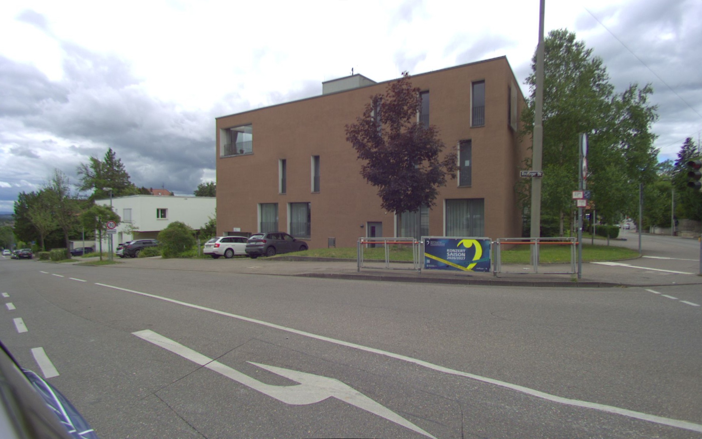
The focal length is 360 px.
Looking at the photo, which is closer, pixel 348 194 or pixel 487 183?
pixel 487 183

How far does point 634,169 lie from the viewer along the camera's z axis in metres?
18.3

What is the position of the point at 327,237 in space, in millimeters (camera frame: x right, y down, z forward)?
(-1227, 1294, 25328)

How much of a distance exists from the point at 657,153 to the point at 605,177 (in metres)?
3.85

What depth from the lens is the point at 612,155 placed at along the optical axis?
18216mm

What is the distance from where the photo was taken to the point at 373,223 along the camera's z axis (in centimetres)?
2352

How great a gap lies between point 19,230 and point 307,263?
71775mm

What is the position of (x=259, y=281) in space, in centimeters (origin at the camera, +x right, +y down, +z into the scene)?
(-279, 199, 1184)

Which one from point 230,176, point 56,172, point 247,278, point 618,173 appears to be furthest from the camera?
point 56,172

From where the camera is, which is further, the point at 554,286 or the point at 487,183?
the point at 487,183

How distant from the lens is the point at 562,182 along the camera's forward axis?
18.3 meters

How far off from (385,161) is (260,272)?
7.08 metres

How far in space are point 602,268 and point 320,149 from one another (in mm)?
18171

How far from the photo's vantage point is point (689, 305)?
22.0 feet

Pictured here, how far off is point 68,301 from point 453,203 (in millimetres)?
18127

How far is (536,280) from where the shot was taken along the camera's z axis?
9262 mm

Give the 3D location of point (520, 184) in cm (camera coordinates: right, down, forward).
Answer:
(1021, -192, 2128)

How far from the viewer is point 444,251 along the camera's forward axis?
10401mm

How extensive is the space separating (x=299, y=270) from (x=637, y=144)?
1809cm

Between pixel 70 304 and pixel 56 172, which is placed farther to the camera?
pixel 56 172

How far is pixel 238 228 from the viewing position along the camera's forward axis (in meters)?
30.1

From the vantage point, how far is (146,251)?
3394 centimetres

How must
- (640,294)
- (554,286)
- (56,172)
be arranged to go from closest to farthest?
(640,294)
(554,286)
(56,172)
